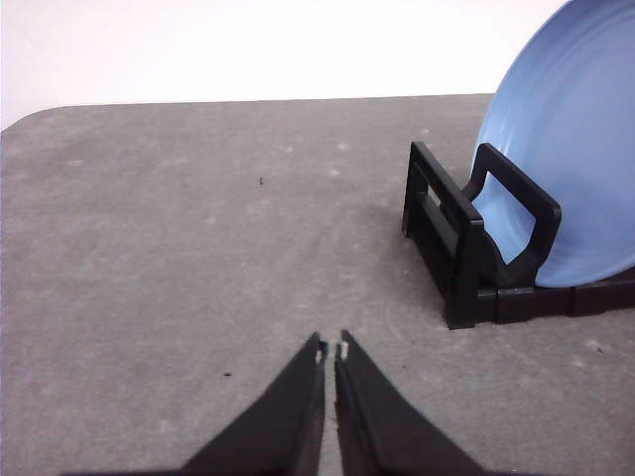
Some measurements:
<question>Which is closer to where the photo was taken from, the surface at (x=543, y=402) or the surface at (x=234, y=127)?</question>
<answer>the surface at (x=543, y=402)</answer>
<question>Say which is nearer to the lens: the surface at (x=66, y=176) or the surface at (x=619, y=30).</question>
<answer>the surface at (x=619, y=30)</answer>
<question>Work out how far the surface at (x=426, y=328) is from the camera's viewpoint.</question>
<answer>0.284 m</answer>
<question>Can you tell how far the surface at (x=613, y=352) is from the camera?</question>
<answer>0.266 m</answer>
